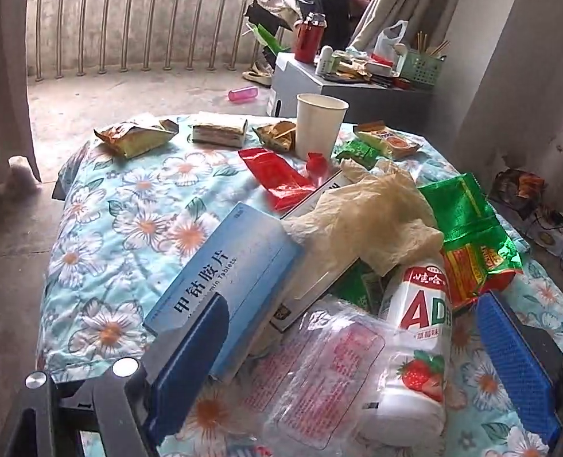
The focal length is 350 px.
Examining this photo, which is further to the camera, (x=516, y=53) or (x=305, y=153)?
(x=516, y=53)

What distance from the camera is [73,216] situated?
335mm

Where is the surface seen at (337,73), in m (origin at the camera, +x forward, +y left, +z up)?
(1.160, -0.183, 0.551)

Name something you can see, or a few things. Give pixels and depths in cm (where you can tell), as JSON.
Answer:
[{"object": "clear crinkled plastic wrapper", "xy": [318, 383]}, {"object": "white strawberry-milk bottle", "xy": [412, 354], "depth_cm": 22.2}, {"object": "blue tablet box", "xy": [231, 274], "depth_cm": 25.9}, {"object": "floral-covered bench", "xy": [111, 239], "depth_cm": 31.7}, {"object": "paper cup", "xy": [318, 124], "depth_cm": 44.8}, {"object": "beige crumpled bag", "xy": [375, 217], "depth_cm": 30.1}]

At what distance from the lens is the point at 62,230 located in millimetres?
325

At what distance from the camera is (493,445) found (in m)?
0.216

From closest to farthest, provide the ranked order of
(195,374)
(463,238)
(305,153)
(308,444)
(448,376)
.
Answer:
(195,374)
(308,444)
(448,376)
(463,238)
(305,153)

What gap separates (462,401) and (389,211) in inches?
7.46

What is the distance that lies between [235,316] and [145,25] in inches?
87.55

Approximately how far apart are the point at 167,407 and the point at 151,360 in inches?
0.53

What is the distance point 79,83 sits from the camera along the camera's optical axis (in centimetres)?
175.4

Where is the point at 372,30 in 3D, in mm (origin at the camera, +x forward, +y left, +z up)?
(1284, -352, 836)

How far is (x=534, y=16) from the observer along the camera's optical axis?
39.20 inches

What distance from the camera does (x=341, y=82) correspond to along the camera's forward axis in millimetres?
1096

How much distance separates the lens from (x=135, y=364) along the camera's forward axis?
0.076m

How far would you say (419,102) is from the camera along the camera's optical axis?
1283 millimetres

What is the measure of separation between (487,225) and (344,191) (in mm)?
185

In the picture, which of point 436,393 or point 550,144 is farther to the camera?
point 550,144
